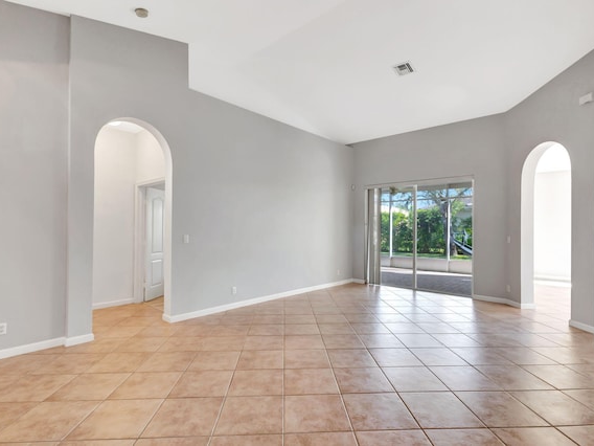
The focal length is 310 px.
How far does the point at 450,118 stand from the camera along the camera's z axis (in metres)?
5.71

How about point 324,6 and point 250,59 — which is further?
point 250,59

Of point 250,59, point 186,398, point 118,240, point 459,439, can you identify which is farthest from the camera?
point 118,240

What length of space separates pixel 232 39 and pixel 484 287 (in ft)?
18.6

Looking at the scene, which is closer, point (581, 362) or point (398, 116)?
point (581, 362)

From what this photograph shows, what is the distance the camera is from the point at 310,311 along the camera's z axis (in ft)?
15.9

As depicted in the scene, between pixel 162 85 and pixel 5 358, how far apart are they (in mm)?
3451

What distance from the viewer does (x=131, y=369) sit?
9.39 feet

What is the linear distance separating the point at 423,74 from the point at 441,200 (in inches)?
113

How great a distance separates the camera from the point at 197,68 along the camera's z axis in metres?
4.32

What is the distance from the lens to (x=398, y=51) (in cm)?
393

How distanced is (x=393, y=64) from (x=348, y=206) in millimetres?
3651

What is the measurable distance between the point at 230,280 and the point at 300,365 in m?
2.36

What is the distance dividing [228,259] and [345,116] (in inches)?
135

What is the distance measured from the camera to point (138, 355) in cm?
317

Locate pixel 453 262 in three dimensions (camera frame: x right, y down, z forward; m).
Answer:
(3.79, 0.95, 7.37)

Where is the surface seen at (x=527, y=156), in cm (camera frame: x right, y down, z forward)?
(366, -105, 480)

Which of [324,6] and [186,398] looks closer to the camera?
[186,398]

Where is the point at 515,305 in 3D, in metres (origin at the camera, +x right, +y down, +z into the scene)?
(3.62, 1.36, 5.02)

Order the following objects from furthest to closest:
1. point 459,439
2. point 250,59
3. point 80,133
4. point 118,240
point 118,240
point 250,59
point 80,133
point 459,439

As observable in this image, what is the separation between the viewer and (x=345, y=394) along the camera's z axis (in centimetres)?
239

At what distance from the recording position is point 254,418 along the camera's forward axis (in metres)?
2.10

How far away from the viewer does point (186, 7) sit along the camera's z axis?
325 centimetres
